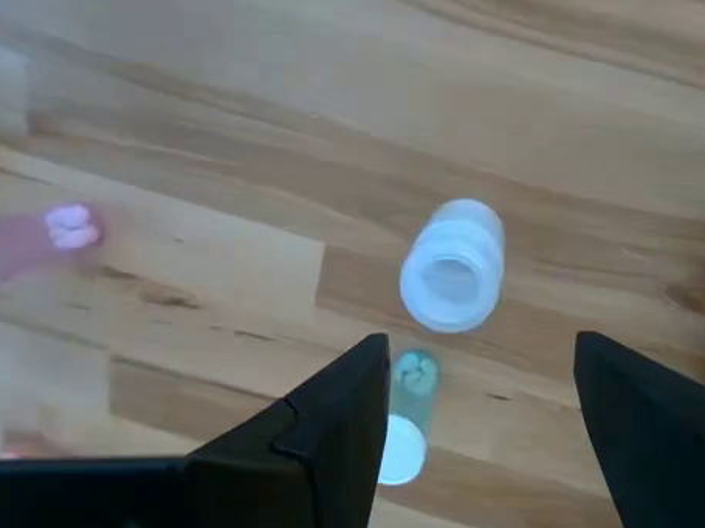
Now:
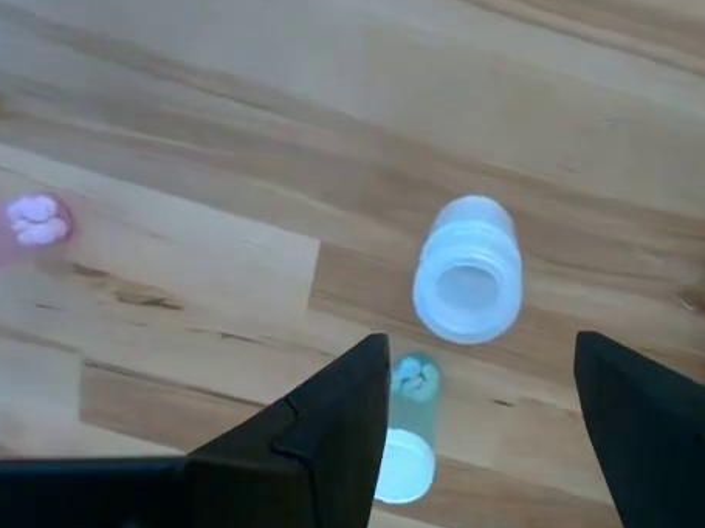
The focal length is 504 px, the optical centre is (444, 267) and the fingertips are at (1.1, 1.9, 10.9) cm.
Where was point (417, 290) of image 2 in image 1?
[404, 284]
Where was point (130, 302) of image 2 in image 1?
[155, 302]
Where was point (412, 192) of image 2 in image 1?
[413, 198]
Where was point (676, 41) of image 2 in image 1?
[655, 52]
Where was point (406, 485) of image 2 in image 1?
[401, 468]
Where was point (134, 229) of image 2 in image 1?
[159, 235]
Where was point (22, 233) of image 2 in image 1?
[59, 238]
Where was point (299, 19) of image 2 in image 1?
[306, 41]
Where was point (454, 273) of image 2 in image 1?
[437, 268]
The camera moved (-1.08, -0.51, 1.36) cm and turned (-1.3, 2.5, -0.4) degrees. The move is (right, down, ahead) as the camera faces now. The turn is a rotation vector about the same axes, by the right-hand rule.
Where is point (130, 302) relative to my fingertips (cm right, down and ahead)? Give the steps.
In image 1: (155, 302)
Lens distortion: small
Without the rotation = (155, 302) rotated by (1.3, -2.5, 0.4) degrees = (125, 289)
Shift in y = 289 − 302 = -13 px
Pixels from centre = 289 − 267 = 22 px
Depth = (focal length × move down − pixels from centre × move ahead) / shift = (504 × (-0.51) − 22 × 1.36) / (-13) = (-257.04 − 29.92) / (-13) = -286.96 / (-13) = 22.1 cm
Right of the camera = (x − centre x) × depth / focal length = (130 − 444) × 22.1 / 504 = -13.8 cm
Down from the camera = (y − centre y) × depth / focal length = (302 − 267) × 22.1 / 504 = 1.5 cm
Offset = (right, down, depth) − fingertips = (-13.8, 1.5, 22.1) − (1.1, 1.9, 10.9) = (-14.9, -0.4, 11.2) cm
Is that point where the fingertips would close? no
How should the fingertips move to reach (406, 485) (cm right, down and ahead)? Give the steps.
In image 1: (401, 468)
Lens distortion: small
Without the rotation = (401, 468) rotated by (1.3, -2.5, 0.4) degrees = (378, 455)
Shift in y = 455 − 485 = -30 px
Pixels from centre = 455 − 267 = 188 px
Depth = (focal length × move down − pixels from centre × move ahead) / shift = (504 × (-0.51) − 188 × 1.36) / (-30) = (-257.04 − 255.68) / (-30) = -512.72 / (-30) = 17.1 cm
Right of the camera = (x − centre x) × depth / focal length = (406 − 444) × 17.1 / 504 = -1.3 cm
Down from the camera = (y − centre y) × depth / focal length = (485 − 267) × 17.1 / 504 = 7.4 cm
Offset = (right, down, depth) − fingertips = (-1.3, 7.4, 17.1) − (1.1, 1.9, 10.9) = (-2.4, 5.5, 6.2) cm
Is that point where the fingertips would close? no
